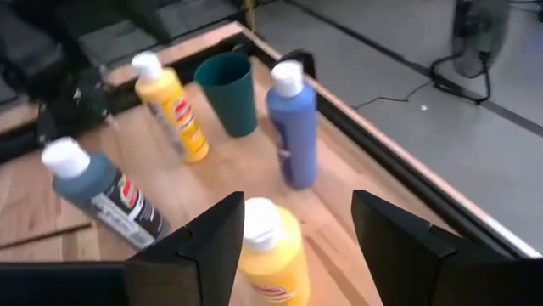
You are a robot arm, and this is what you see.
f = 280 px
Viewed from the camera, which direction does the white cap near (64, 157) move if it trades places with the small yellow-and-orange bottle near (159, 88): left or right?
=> Right
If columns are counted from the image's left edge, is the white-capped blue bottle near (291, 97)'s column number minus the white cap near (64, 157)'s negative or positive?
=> Positive
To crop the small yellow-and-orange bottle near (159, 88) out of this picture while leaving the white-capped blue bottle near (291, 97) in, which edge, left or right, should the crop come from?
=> Left
